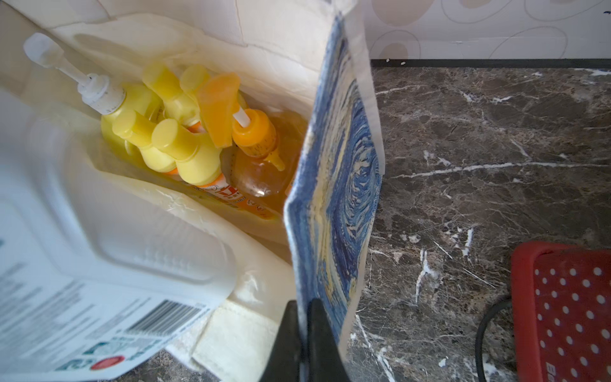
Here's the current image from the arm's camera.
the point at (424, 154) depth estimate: 36.3 centimeters
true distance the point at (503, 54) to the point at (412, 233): 36.3 centimeters
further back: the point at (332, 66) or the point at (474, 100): The point at (474, 100)
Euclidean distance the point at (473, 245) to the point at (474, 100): 23.4 centimeters
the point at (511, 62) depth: 38.8 centimeters
